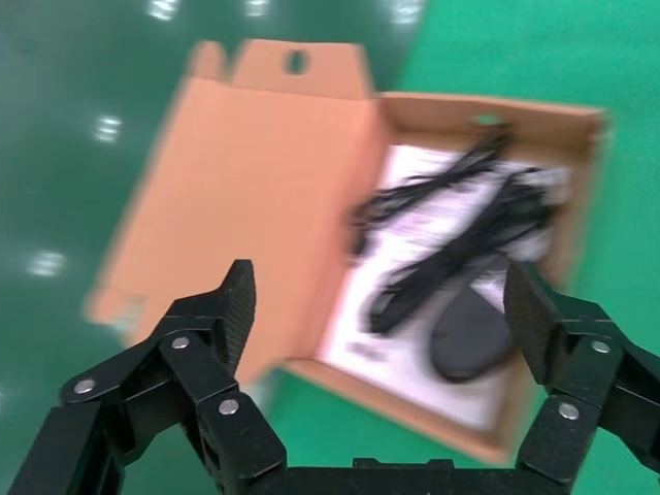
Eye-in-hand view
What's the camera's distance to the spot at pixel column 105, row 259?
around 442 millimetres

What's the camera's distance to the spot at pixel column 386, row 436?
around 288 millimetres

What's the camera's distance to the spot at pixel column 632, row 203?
around 256 millimetres

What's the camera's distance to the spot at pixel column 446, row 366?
around 276 millimetres

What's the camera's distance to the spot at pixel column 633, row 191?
around 258 millimetres

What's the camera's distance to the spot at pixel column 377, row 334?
around 305 millimetres

